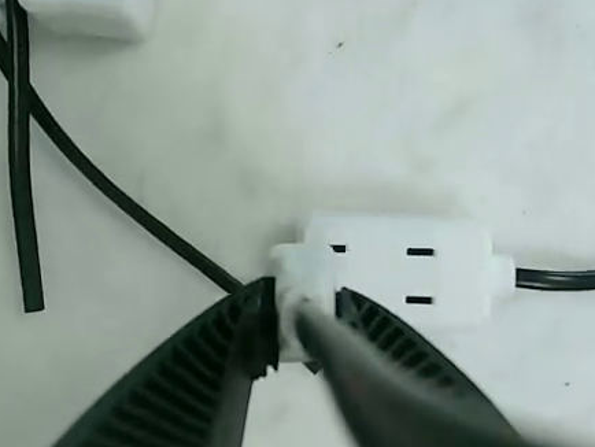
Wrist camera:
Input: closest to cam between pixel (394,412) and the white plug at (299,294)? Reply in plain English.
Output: Pixel (394,412) is closer to the camera.
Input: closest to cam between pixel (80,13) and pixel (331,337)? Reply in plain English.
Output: Pixel (331,337) is closer to the camera.
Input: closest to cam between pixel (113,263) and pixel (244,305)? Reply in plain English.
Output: Pixel (244,305) is closer to the camera.
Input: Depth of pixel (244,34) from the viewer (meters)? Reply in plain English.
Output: Close to 0.177m.
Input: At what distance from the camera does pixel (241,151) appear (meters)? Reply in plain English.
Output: About 0.176m.
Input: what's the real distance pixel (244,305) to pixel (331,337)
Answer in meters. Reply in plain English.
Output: Best guess: 0.021m.
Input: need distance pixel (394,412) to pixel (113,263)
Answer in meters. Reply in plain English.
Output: Estimated: 0.110m.
